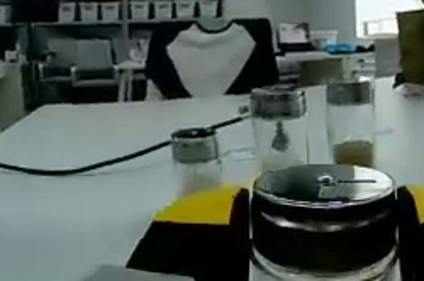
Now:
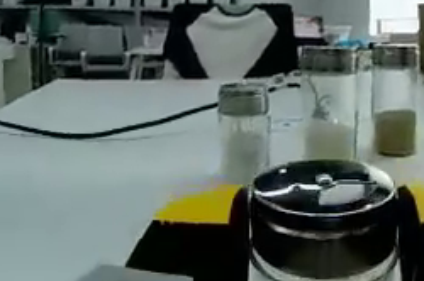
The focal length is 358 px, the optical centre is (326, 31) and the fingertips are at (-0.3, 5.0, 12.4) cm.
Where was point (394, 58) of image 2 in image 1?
[348, 94]
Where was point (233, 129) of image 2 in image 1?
[189, 173]
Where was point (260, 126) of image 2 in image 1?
[214, 169]
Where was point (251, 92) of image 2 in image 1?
[200, 143]
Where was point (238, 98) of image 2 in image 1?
[188, 148]
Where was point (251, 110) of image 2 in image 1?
[203, 158]
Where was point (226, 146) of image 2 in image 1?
[184, 187]
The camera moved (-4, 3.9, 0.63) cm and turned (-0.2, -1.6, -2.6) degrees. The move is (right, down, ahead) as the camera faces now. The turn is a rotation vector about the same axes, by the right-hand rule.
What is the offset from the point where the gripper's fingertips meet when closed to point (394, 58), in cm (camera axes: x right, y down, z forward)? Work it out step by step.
Match in image 1: (348, 94)
Lens distortion: small
Without the rotation = (348, 94) rotated by (0.2, 1.6, 2.6) degrees = (355, 94)
Disparity in x = 355 - 394 = -39 px
Pixels from centre = 355 - 326 = 29 px
Depth = (focal length * move right - pixels from centre * move ahead) / disparity = (358 * (-4) - 29 * 0.63) / (-39) = (-1432 - 18.27) / (-39) = -1450.27 / (-39) = 37.2 cm
Right of the camera = (x - centre x) * depth / focal length = (394 - 326) * 37.2 / 358 = 7.1 cm
Down from the camera = (y - centre y) * depth / focal length = (58 - 31) * 37.2 / 358 = 2.8 cm
Offset = (right, down, depth) - fingertips = (7.1, 2.8, 37.2) - (-0.3, 5.0, 12.4) = (7.4, -2.2, 24.8) cm
Is that point where the fingertips would close? no
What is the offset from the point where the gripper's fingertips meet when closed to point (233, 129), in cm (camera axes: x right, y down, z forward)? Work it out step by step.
Match in image 1: (189, 173)
Lens distortion: too large to triangulate
Depth by eye: about 27.8 cm
Right of the camera: about -7.7 cm
Down from the camera: about 8.0 cm
Offset = (right, down, depth) - fingertips = (-7.7, 8.0, 27.8) - (-0.3, 5.0, 12.4) = (-7.4, 3.0, 15.4) cm
Is that point where the fingertips would close? no
